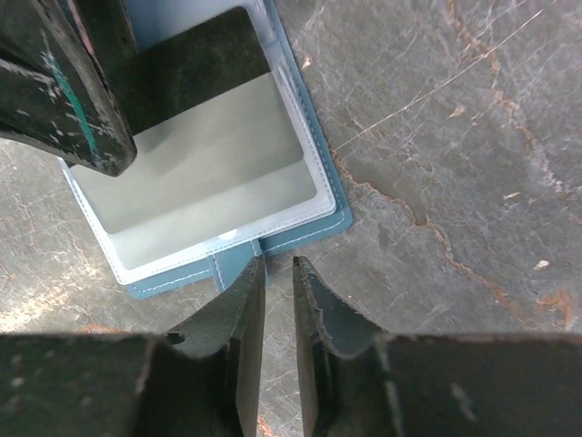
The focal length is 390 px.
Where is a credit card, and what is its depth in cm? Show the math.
Position in the image: (199, 55)
Edge pixels: (173, 37), (203, 101)
Size in pixels = sqrt((203 - 173)^2 + (101 - 37)^2) = 71 px
Physical size ≈ 2.3 cm
Distance from the camera = focal length * physical size / size in pixels = 390 * 2.3 / 71 = 12.6 cm
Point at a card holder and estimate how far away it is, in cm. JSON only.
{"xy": [338, 217], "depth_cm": 15.8}
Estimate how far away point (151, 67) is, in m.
0.136
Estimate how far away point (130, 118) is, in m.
0.142
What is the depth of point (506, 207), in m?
0.152
